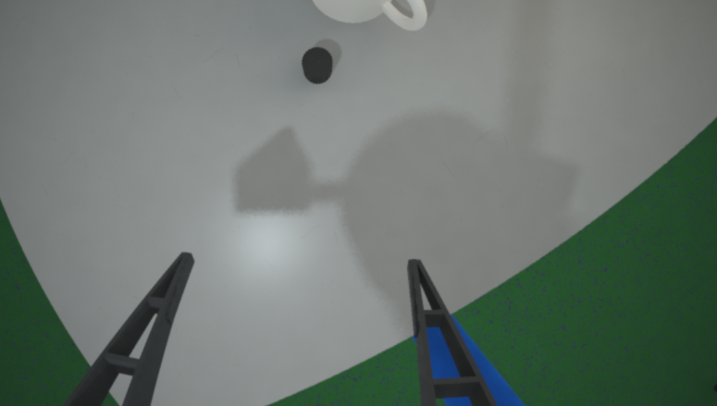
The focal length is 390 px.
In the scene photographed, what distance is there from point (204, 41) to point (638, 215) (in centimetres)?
176.3

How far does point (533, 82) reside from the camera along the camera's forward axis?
0.333m

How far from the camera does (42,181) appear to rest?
30.1 cm

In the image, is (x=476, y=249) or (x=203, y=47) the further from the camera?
(x=476, y=249)

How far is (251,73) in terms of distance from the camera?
31.1 cm

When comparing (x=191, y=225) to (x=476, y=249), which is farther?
(x=476, y=249)

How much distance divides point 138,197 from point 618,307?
1.843 meters

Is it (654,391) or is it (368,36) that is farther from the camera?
(654,391)

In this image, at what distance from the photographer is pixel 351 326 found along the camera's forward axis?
34.4cm

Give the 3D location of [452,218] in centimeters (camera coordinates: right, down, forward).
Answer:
(8.4, 1.4, 34.1)

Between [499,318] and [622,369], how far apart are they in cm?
85.9

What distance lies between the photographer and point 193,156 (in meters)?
0.314

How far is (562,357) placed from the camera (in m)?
1.446

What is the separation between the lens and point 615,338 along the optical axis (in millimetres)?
1470

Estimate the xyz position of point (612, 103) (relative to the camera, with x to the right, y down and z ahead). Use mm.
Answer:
(270, -105, 343)

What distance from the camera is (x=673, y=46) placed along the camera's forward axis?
34.4 cm

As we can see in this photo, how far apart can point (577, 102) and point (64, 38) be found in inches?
20.41
